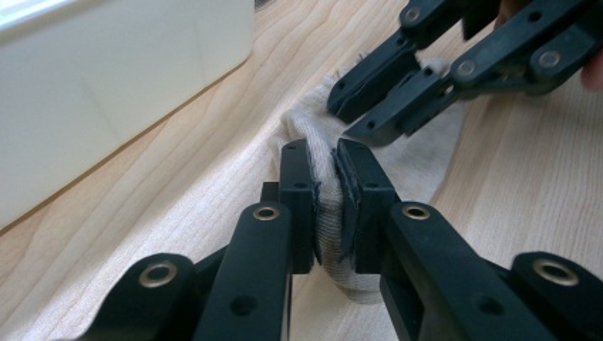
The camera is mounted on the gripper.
Looking at this photo, what's the depth of pixel x=66, y=164? Reply in plain English.
=> From the lens, pixel x=66, y=164 is about 13.6 centimeters away.
Check whether pixel x=127, y=60 lies at a greater depth than pixel x=179, y=97.
=> No.
In this image, is pixel x=569, y=87 over 48 centimeters away from the camera?
=> No.
